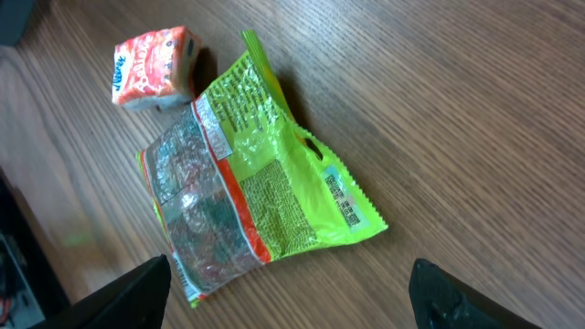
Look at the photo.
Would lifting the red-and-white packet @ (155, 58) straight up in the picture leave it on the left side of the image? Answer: yes
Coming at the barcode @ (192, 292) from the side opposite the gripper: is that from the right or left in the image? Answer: left
